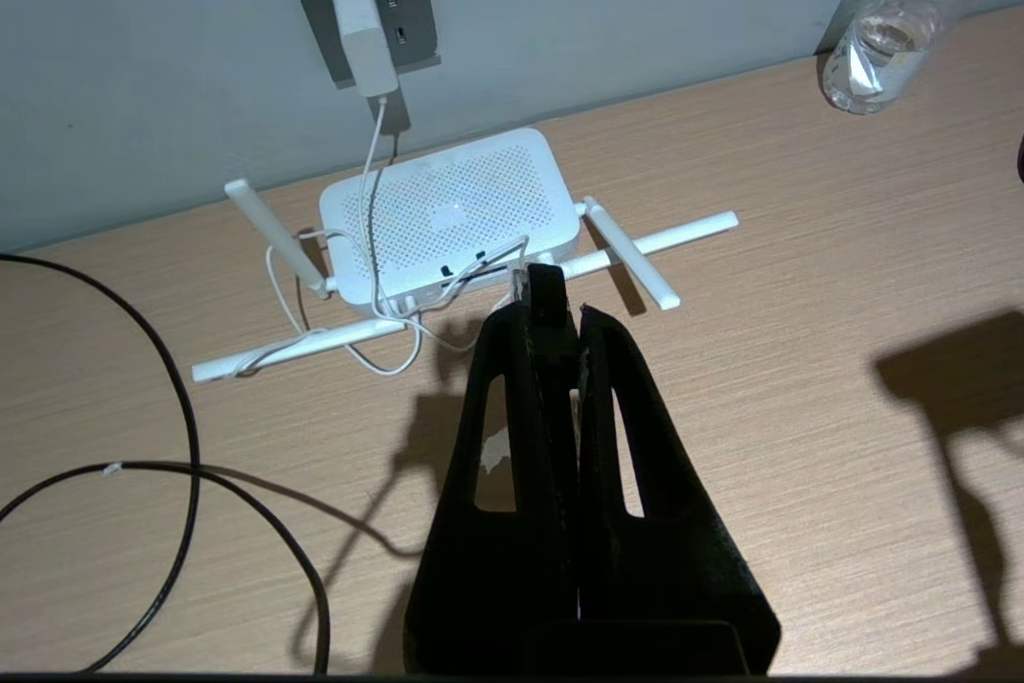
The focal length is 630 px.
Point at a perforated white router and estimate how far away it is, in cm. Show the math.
Position in the image: (474, 197)
Opposite edges: (330, 259), (566, 188)
Size in pixels = √((566 - 330)² + (259 - 188)²) = 246 px
Real size ≈ 20.0 cm
Depth = focal length · real size / size in pixels = 630 · 20.0 / 246 = 51.2 cm
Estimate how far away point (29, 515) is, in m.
0.469
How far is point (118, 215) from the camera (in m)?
0.553
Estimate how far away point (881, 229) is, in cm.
52.2
